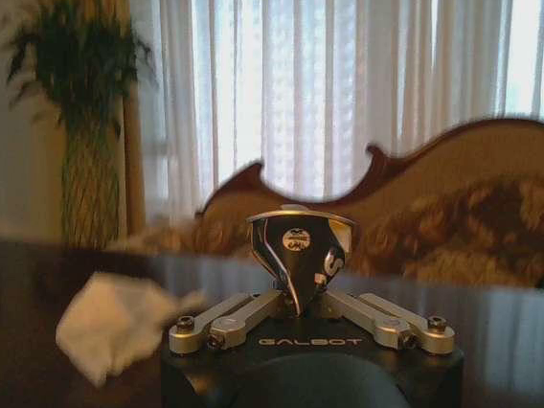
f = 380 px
<question>Report the depth value at pixel [411, 80]. Report lengths in cm. Roughly is fine. Spell it out.</question>
<answer>Two hundred seven centimetres.</answer>
<question>how far away is pixel [203, 171] from the camera in this shot
Report lengths in cm. Roughly is fine. Spell it out.</question>
<answer>Two hundred fifty-nine centimetres.</answer>
<question>How much distance lies between pixel [466, 89] and pixel [411, 80], point to point in cm? Roughly is fine. Spell it out.</question>
<answer>Thirty centimetres.</answer>
<question>For pixel [121, 313] and pixel [466, 89], whose distance to the camera is larger?</question>
<answer>Pixel [466, 89].</answer>
<question>Looking at this photo, what's the depth of pixel [284, 184] in cm? Roughly is fine. Spell it out.</question>
<answer>Two hundred thirty-nine centimetres.</answer>
<question>Can you tell how far pixel [362, 130] is from the camera in cm? Roughly is fine. Spell it out.</question>
<answer>Two hundred twenty centimetres.</answer>
<question>Pixel [191, 246] is how far from the camera in cm? Roughly is fine. Spell it out.</question>
<answer>One hundred sixty-two centimetres.</answer>
